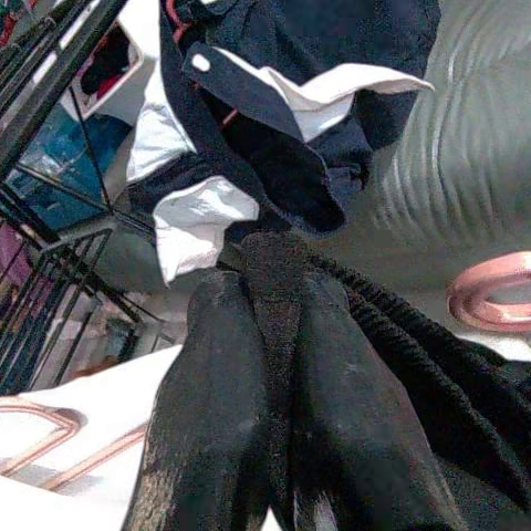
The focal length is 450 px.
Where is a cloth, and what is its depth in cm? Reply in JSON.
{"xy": [294, 154], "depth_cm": 43.3}
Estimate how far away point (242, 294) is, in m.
0.077
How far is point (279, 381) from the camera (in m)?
0.067
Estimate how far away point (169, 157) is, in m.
0.463
